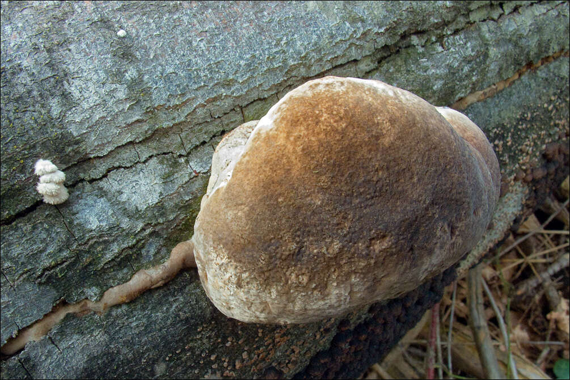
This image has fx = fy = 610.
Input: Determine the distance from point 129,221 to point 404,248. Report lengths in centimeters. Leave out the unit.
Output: 15.3
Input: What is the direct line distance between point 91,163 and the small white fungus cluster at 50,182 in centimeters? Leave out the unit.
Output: 2.4
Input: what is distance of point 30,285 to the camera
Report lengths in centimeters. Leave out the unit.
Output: 32.6
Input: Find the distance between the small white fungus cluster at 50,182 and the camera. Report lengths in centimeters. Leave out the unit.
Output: 32.4
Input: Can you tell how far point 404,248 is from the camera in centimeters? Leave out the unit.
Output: 28.9
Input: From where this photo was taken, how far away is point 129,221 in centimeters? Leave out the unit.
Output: 34.0
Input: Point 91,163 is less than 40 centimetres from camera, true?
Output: yes
